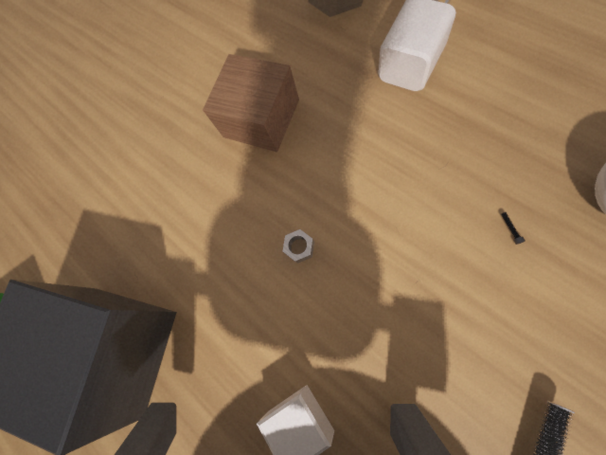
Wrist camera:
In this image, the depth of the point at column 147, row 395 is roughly 19 centimeters.
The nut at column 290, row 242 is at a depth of 20 centimeters.
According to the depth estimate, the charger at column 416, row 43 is 19 centimeters from the camera.
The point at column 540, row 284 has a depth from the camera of 18 centimeters.
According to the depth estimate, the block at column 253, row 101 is 19 centimeters from the camera.
